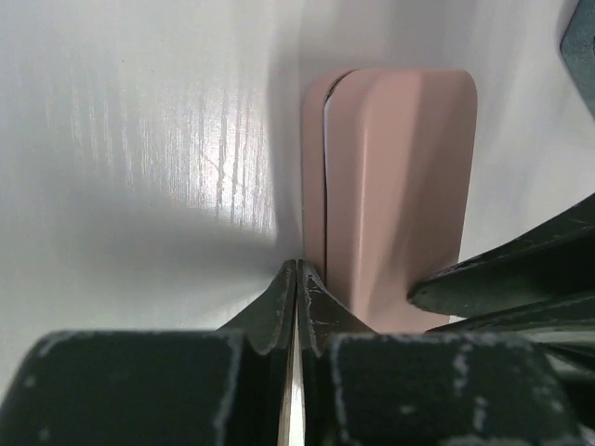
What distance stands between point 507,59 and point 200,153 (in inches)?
6.84

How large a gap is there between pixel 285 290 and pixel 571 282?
0.098m

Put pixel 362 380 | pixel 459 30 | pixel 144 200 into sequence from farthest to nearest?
1. pixel 459 30
2. pixel 144 200
3. pixel 362 380

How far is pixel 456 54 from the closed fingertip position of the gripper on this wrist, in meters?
0.124

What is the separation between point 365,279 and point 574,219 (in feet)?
0.249

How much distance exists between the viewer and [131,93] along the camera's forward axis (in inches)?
3.94

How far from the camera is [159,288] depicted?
0.398ft

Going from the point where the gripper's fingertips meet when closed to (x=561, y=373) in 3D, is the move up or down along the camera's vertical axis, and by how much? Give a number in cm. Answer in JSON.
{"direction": "down", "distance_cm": 3.4}

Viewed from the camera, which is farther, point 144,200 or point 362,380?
point 144,200

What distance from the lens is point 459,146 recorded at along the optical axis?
14.4 centimetres

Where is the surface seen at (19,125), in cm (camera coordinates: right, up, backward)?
(-7.0, 2.5, -8.9)

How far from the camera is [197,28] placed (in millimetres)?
104

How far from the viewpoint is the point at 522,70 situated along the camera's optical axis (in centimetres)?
20.2

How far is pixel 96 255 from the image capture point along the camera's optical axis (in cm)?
10.7

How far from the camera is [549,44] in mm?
210

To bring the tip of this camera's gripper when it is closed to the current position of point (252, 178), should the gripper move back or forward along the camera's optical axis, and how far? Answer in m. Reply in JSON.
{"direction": "back", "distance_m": 0.021}

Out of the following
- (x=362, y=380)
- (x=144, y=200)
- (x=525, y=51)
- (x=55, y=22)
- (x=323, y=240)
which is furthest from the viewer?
(x=525, y=51)

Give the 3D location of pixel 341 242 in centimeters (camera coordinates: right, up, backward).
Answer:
(1.4, -0.6, -12.7)

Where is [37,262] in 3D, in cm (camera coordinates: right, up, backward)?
(-7.3, -1.0, -9.9)

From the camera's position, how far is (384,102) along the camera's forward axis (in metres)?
0.111

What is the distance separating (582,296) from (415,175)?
6.3 cm

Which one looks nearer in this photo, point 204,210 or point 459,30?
point 204,210

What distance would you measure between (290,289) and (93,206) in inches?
2.44

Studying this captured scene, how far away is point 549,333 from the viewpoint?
0.112 meters

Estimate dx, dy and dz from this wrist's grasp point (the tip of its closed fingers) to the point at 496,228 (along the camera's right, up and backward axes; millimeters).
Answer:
(132, 16, -90)

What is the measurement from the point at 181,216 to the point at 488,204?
18.9cm

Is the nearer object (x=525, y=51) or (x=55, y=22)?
(x=55, y=22)
